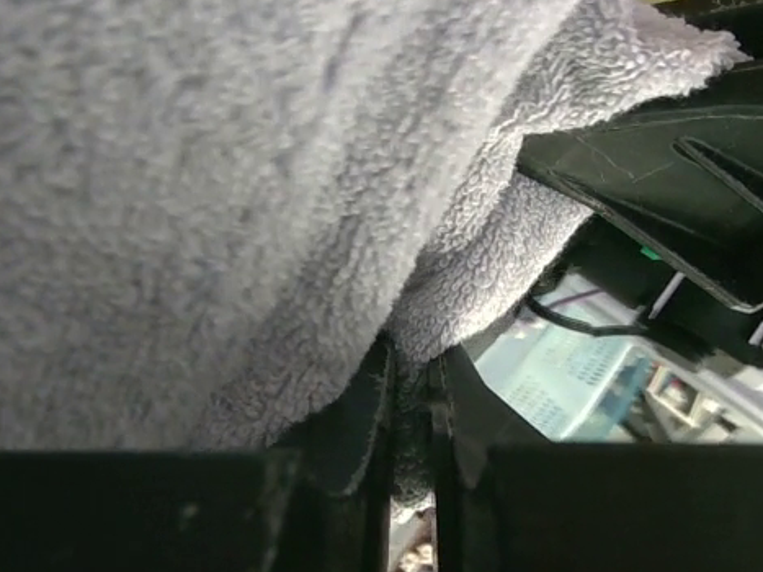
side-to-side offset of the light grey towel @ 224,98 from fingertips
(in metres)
Left: 0.017 m.
